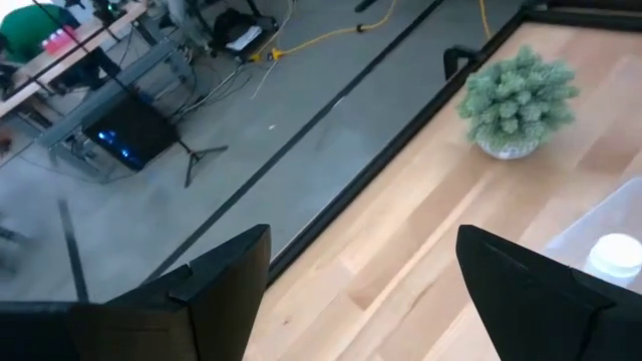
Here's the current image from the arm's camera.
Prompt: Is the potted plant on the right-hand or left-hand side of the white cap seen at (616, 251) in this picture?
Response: left

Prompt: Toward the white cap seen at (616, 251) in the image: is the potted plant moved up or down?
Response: down

